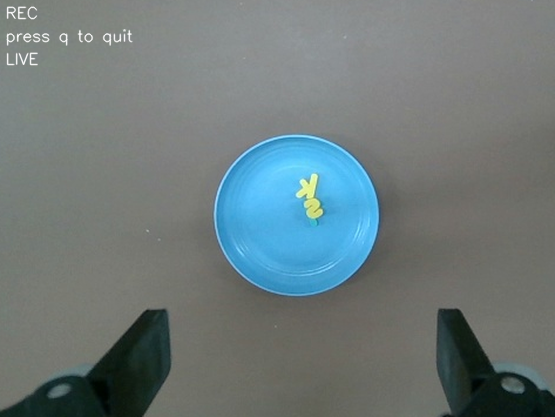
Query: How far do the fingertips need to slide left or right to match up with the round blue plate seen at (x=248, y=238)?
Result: left: 9.6 cm
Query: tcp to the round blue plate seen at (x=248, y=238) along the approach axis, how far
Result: approximately 39.2 cm
